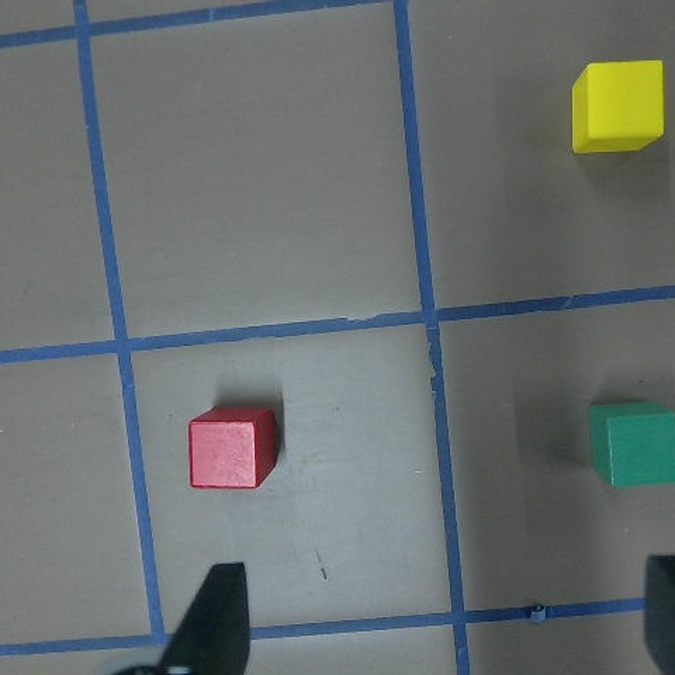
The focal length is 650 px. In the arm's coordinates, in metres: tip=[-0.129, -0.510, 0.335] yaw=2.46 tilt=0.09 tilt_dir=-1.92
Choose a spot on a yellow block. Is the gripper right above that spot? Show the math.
Yellow block: pixel (619, 94)
Going straight down, the gripper lands at: (424, 402)
Gap right in the picture ~ 0.132 m
Gap up in the picture ~ 0.207 m
Picture right, in the arm's axes = (cos(yaw), sin(yaw)) = (cos(2.46), sin(2.46)) = (-0.777, 0.630)
Picture up, in the arm's axes = (-sin(yaw), cos(yaw)) = (-0.630, -0.777)
Move = gap right * picture right + gap up * picture up = 0.132 * (-0.777, 0.630) + 0.207 * (-0.630, -0.777) = (-0.233, -0.078) m
Goal = tip + move = (-0.129, -0.510) + (-0.233, -0.078) = (-0.362, -0.588) m
Distance to move = sqrt((-0.233)**2 + (-0.078)**2) = 0.246 m
Lined up (within 0.02 m)? 0.246 >= 0.02, so no
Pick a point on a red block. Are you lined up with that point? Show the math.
Red block: pixel (232, 439)
Going straight down, the gripper lands at: (424, 402)
Gap right in the picture ~ -0.135 m
Gap up in the picture ~ -0.017 m
Picture right, in the arm's axes = (cos(yaw), sin(yaw)) = (cos(2.46), sin(2.46)) = (-0.777, 0.630)
Picture up, in the arm's axes = (-sin(yaw), cos(yaw)) = (-0.630, -0.777)
Move = gap right * picture right + gap up * picture up = -0.135 * (-0.777, 0.630) + (-0.017) * (-0.630, -0.777) = (0.116, -0.072) m
Goal = tip + move = (-0.129, -0.510) + (0.116, -0.072) = (-0.013, -0.582) m
Distance to move = sqrt(0.116**2 + (-0.072)**2) = 0.137 m
Lined up (within 0.02 m)? 0.137 >= 0.02, so no
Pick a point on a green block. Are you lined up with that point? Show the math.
Green block: pixel (634, 443)
Going straight down, the gripper lands at: (424, 402)
Gap right in the picture ~ 0.142 m
Gap up in the picture ~ -0.025 m
Picture right, in the arm's axes = (cos(yaw), sin(yaw)) = (cos(2.46), sin(2.46)) = (-0.777, 0.630)
Picture up, in the arm's axes = (-sin(yaw), cos(yaw)) = (-0.630, -0.777)
Move = gap right * picture right + gap up * picture up = 0.142 * (-0.777, 0.630) + (-0.025) * (-0.630, -0.777) = (-0.095, 0.109) m
Goal = tip + move = (-0.129, -0.510) + (-0.095, 0.109) = (-0.224, -0.401) m
Distance to move = sqrt((-0.095)**2 + 0.109**2) = 0.145 m
Lined up (within 0.02 m)? 0.145 >= 0.02, so no
